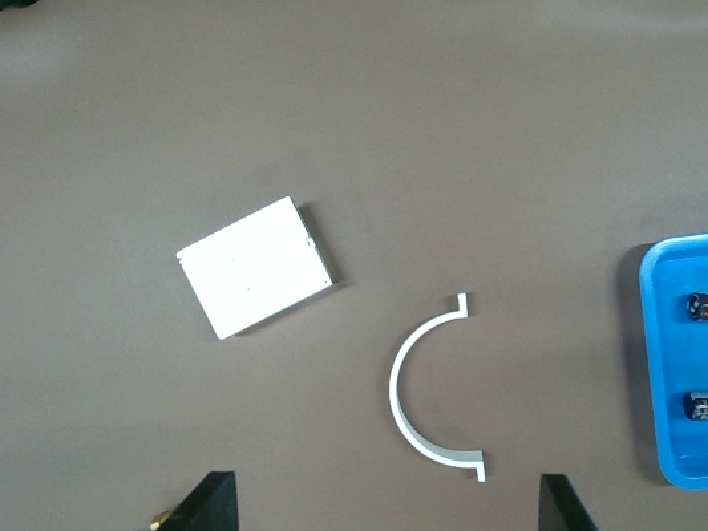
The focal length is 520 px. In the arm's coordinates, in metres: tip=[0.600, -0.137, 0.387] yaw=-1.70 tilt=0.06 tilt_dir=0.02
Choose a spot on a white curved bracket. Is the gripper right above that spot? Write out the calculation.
White curved bracket: at (470, 459)
Spot straight below the gripper: (414, 354)
Offset right in the picture ≈ 0.058 m
Offset up in the picture ≈ -0.110 m
Picture right, in the arm's axes = (cos(yaw), sin(yaw)) = (cos(-1.70), sin(-1.70)) = (-0.129, -0.992)
Picture up, in the arm's axes = (-sin(yaw), cos(yaw)) = (0.992, -0.129)
Move = offset right * picture right + offset up * picture up = 0.058 * (-0.129, -0.992) + (-0.110) * (0.992, -0.129) = (-0.117, -0.043) m
New position = tip + move = (0.600, -0.137) + (-0.117, -0.043) = (0.483, -0.180) m
Distance to move = sqrt((-0.117)^2 + (-0.043)^2) = 0.125 m
Lined up (within 0.02 m)? 0.125 >= 0.02, so no
